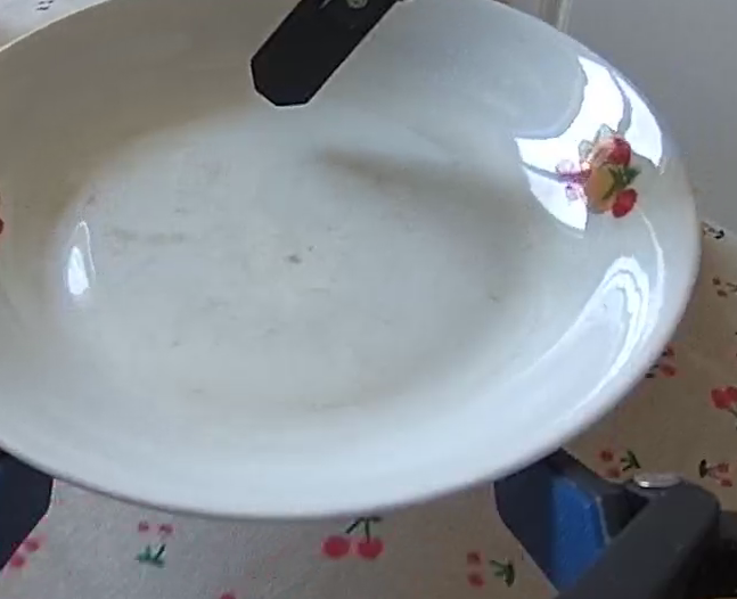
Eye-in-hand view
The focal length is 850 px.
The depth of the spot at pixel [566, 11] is 85.0 centimetres.
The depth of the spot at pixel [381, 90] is 22.6 centimetres.
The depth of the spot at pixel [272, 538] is 20.5 centimetres.
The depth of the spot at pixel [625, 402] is 24.9 centimetres.
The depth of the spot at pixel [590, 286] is 17.7 centimetres.
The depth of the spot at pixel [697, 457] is 23.5 centimetres.
